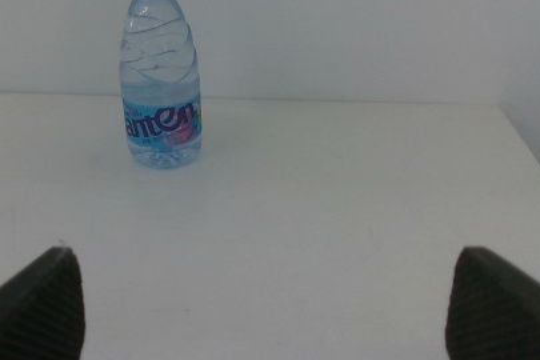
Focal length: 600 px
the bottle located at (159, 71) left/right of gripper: left
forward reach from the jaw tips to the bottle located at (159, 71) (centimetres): 36.6
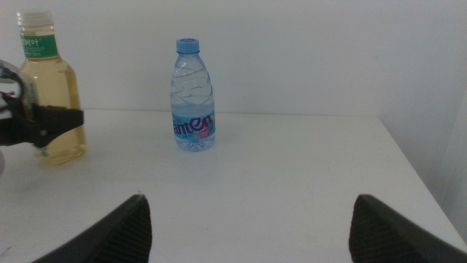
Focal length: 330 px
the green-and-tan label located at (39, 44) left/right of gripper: left
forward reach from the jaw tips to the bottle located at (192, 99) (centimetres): 36.6
